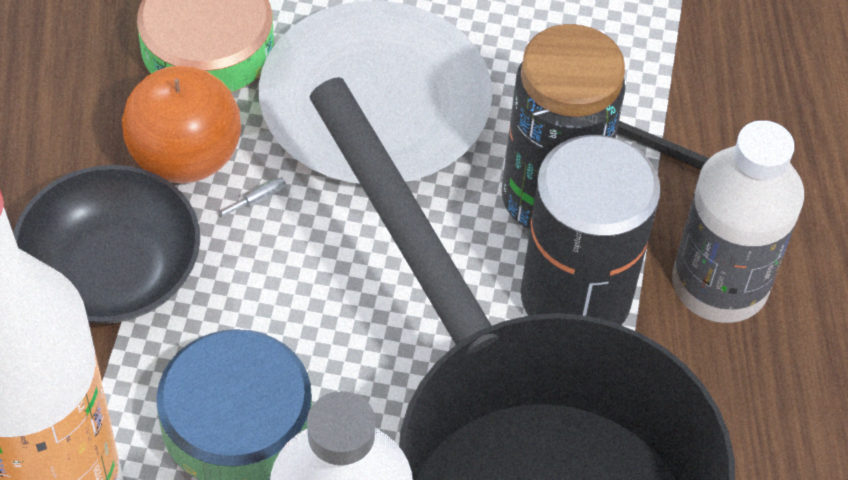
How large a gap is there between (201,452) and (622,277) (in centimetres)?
24.9

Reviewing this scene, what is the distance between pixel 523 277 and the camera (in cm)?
105.6

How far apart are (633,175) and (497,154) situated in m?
0.170

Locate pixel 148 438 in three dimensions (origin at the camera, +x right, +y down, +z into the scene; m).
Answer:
(-0.154, 0.111, 1.017)

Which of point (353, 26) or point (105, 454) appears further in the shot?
point (353, 26)

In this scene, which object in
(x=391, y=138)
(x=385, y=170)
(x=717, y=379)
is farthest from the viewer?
(x=391, y=138)

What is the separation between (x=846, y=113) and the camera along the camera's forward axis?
3.816 feet

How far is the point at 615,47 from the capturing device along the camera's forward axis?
1012 mm

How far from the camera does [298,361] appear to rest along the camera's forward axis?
1010 millimetres

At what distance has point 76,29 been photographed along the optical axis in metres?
1.177

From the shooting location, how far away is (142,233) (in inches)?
42.79

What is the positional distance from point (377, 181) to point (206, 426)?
0.161m

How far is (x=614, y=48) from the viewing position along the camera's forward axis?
1.012 meters

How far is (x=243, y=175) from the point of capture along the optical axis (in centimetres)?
111.8

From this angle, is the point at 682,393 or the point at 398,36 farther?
the point at 398,36

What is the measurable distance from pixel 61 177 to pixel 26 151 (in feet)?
0.185

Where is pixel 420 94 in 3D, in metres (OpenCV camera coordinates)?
(-0.002, -0.092, 1.153)
